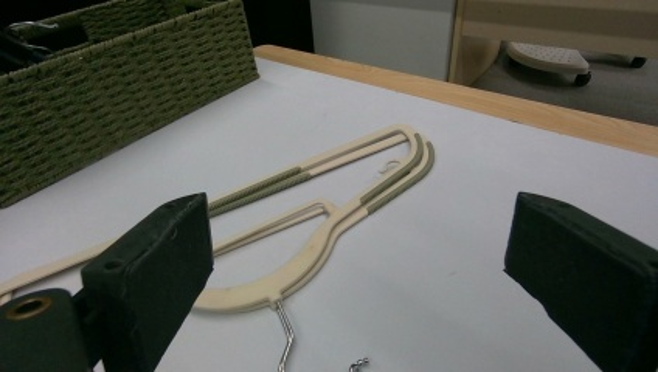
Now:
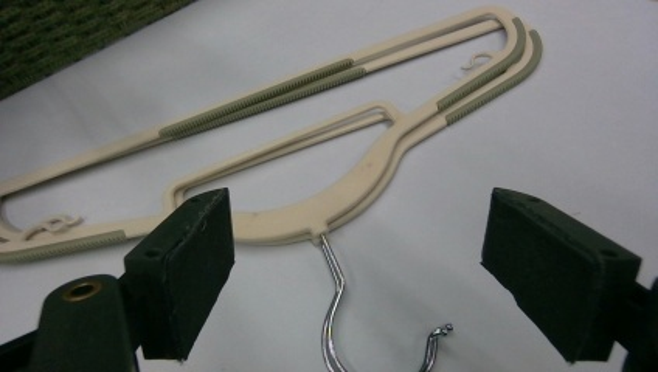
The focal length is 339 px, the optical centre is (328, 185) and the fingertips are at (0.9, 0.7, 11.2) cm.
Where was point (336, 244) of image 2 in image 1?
[288, 308]
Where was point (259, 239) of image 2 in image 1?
[231, 308]
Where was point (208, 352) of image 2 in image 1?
out of view
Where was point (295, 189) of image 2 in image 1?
[258, 268]
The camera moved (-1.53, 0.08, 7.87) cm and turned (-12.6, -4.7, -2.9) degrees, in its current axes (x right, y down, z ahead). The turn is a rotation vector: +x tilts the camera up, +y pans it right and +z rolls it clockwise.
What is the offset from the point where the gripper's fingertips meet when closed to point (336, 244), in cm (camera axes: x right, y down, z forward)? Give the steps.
Same point in image 1: (288, 308)
Lens distortion: small
Without the rotation = (288, 308) rotated by (12.6, 4.7, 2.9) degrees = (313, 227)
Parallax in x = 313 - 336 = -23 px
Pixels from centre = 313 - 328 = -15 px
Depth = (focal length * move right - pixels from centre * move ahead) / parallax = (339 * (-1.53) - (-15) * 7.87) / (-23) = (-518.67 - (-118.05)) / (-23) = -400.62 / (-23) = 17.4 cm
Right of the camera = (x - centre x) * depth / focal length = (336 - 328) * 17.4 / 339 = 0.4 cm
Down from the camera = (y - centre y) * depth / focal length = (244 - 185) * 17.4 / 339 = 3.0 cm
Offset = (right, down, depth) - fingertips = (0.4, 3.0, 17.4) - (0.9, 0.7, 11.2) = (-0.5, 2.3, 6.2) cm
If I closed now, would that point be between the fingertips? no
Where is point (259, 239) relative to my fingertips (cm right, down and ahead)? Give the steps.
Same point in image 1: (231, 308)
Lens distortion: small
Without the rotation = (231, 308) rotated by (12.6, 4.7, 2.9) degrees = (261, 223)
Parallax in y = 223 - 239 = -16 px
Pixels from centre = 223 - 185 = 38 px
Depth = (focal length * move down - pixels from centre * move ahead) / parallax = (339 * 0.08 - 38 * 7.87) / (-16) = (27.12 - 299.06) / (-16) = -271.94 / (-16) = 17.0 cm
Right of the camera = (x - centre x) * depth / focal length = (259 - 328) * 17.0 / 339 = -3.5 cm
Down from the camera = (y - centre y) * depth / focal length = (239 - 185) * 17.0 / 339 = 2.7 cm
Offset = (right, down, depth) - fingertips = (-3.5, 2.7, 17.0) - (0.9, 0.7, 11.2) = (-4.4, 2.0, 5.8) cm
If I closed now, would that point be between the fingertips? no
